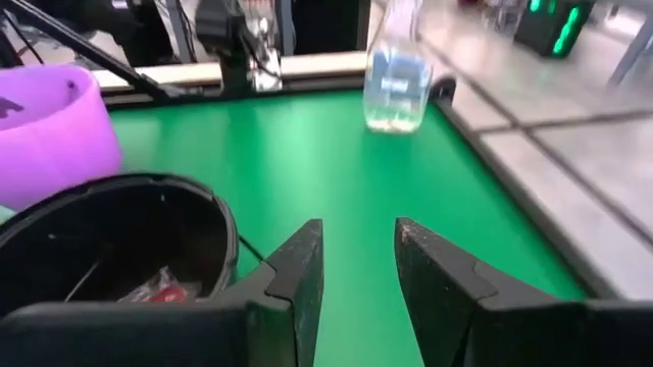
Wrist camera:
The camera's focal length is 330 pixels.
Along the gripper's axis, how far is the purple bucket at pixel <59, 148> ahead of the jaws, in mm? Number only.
256
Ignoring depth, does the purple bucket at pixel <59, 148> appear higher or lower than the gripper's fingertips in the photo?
Higher.
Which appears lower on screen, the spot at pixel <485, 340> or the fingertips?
The spot at pixel <485, 340>.
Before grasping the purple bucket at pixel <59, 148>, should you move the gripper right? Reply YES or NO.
NO.
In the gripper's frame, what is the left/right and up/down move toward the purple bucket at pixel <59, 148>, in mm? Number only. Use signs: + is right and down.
(-305, 38)
